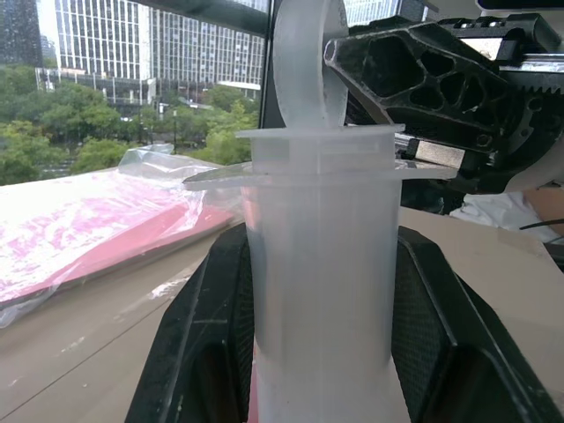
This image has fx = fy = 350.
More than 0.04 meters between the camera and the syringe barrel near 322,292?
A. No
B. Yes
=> B
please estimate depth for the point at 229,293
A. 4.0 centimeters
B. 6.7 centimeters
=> B
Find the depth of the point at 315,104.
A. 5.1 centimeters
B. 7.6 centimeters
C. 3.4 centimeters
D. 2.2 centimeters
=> B
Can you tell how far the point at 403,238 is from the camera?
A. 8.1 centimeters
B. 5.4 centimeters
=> A
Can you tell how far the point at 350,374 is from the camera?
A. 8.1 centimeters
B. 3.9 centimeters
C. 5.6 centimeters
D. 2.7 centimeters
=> A
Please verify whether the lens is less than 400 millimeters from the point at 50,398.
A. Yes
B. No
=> A
